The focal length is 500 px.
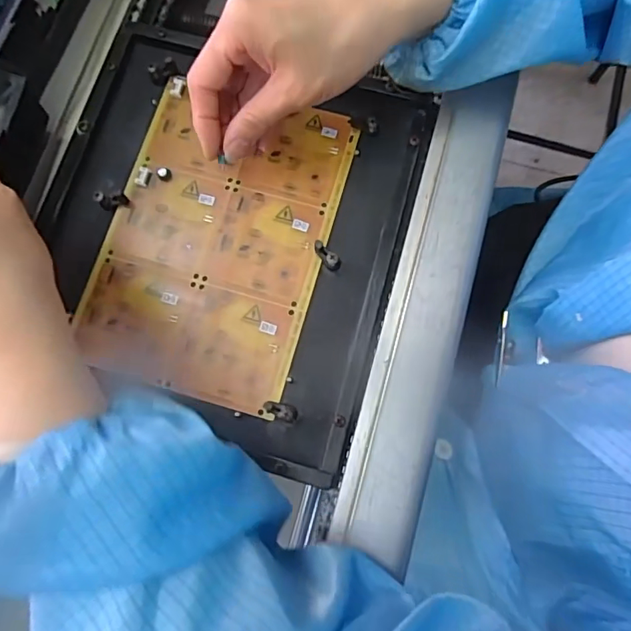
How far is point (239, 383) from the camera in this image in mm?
312

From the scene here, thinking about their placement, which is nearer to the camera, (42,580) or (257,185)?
(42,580)

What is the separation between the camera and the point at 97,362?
0.314m

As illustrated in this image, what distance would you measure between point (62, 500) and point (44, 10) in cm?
31.5

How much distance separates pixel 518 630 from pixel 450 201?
0.237 m

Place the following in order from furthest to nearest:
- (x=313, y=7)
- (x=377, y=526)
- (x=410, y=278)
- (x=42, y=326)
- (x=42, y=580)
(x=410, y=278) → (x=377, y=526) → (x=313, y=7) → (x=42, y=326) → (x=42, y=580)

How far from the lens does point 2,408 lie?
0.175 m

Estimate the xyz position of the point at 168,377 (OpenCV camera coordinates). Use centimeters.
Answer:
(-9.3, 3.9, 31.3)

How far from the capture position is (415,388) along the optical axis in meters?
0.299

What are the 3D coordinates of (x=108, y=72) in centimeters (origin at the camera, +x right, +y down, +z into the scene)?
(-14.7, -17.2, 34.5)

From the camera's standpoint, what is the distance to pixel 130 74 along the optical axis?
35.1 centimetres

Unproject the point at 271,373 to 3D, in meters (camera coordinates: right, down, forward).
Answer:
(-0.028, 0.036, 0.312)

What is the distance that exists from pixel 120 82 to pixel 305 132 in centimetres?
14.0

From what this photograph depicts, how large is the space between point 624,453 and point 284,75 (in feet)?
0.789

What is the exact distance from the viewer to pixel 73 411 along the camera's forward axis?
185 mm

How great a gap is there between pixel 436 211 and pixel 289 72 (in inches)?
5.02

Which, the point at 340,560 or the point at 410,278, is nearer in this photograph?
the point at 340,560

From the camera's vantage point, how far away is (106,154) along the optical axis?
342 millimetres

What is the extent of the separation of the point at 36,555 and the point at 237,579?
0.243ft

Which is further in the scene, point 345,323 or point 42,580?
point 345,323

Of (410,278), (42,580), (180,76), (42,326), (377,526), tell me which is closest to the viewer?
(42,580)

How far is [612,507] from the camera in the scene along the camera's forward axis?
0.663ft

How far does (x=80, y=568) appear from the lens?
16.6cm
